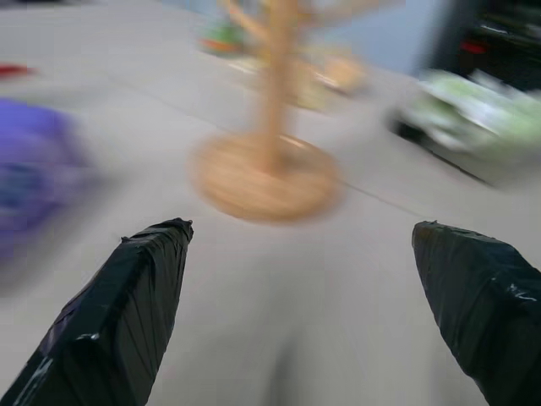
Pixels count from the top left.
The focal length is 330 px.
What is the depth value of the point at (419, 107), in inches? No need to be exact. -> About 15 inches from the camera.
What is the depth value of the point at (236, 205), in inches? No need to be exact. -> About 10 inches from the camera.
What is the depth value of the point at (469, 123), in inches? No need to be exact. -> About 13 inches from the camera.
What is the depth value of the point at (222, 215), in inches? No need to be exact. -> About 10 inches from the camera.
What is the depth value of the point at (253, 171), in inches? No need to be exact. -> About 12 inches from the camera.
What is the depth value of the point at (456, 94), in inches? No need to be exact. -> About 13 inches from the camera.
